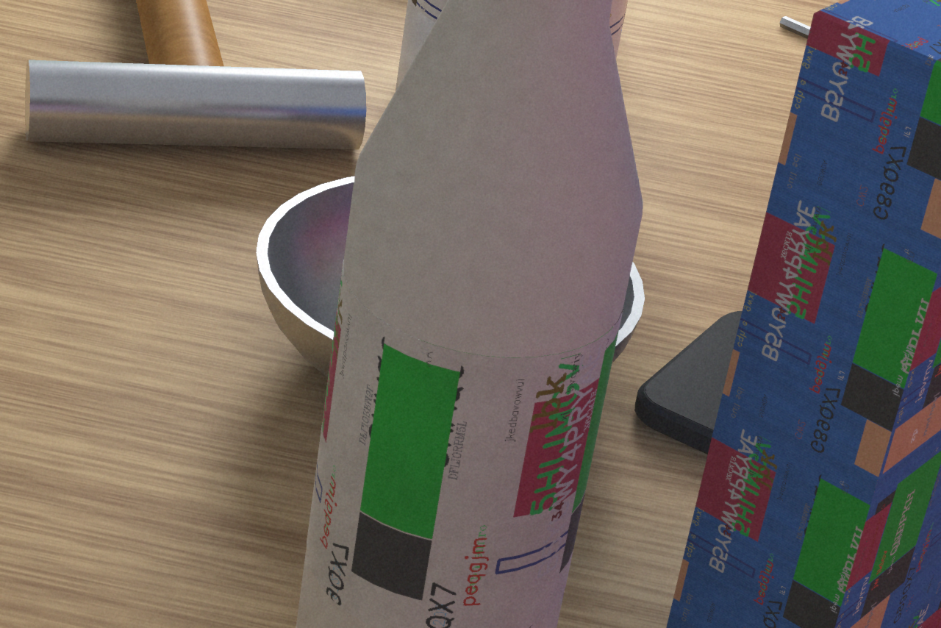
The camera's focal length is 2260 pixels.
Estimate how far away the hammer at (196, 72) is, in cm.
74.4
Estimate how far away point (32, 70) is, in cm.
72.7
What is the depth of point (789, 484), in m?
0.511
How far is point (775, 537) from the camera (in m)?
0.519
